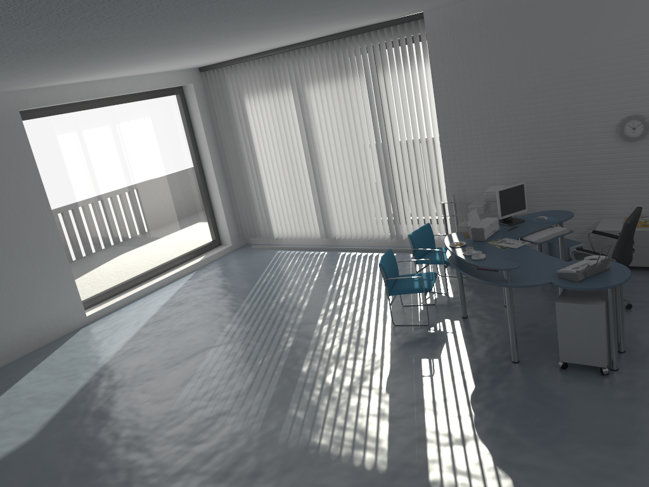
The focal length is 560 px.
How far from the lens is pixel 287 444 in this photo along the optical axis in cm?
437

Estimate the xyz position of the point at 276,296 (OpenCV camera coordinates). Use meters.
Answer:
(-0.65, 0.71, 7.53)

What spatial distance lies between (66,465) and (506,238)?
4520 mm

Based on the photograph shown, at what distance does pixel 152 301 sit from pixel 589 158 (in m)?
6.16

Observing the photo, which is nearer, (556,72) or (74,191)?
(556,72)

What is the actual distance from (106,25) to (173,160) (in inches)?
237

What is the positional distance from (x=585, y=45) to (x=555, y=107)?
71 cm

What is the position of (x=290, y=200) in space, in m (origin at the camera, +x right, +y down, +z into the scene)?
(-0.56, -0.72, 9.34)

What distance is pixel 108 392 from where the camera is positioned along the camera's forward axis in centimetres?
576

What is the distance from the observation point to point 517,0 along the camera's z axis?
6.38 meters

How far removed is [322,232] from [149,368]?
3.96 m

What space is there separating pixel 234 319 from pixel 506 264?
361cm

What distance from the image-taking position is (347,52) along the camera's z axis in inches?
314

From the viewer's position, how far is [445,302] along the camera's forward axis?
635 centimetres

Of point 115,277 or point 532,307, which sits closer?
point 532,307

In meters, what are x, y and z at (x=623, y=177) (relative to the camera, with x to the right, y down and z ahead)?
(3.39, -0.74, 6.38)

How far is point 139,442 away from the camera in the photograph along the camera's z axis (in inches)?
188

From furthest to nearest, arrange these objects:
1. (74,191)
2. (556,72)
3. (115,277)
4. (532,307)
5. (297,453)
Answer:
(115,277)
(74,191)
(556,72)
(532,307)
(297,453)

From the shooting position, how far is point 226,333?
666 centimetres

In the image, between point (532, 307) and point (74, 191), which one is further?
point (74, 191)

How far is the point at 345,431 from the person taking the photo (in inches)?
173

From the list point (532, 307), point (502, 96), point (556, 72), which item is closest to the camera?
point (532, 307)

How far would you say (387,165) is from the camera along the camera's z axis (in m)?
8.12
